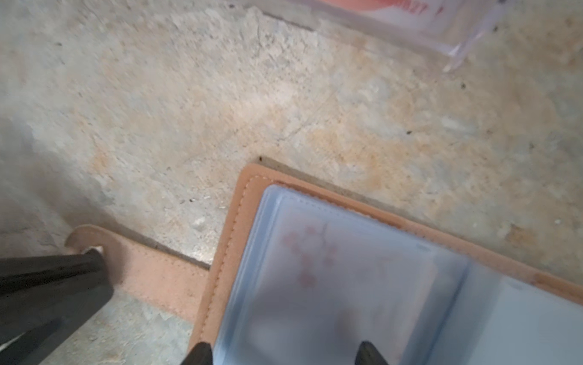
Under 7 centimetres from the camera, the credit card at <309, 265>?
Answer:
No.
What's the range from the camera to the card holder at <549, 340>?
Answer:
Roughly 10.0 centimetres.
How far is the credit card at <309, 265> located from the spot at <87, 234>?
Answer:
Roughly 9.1 centimetres.
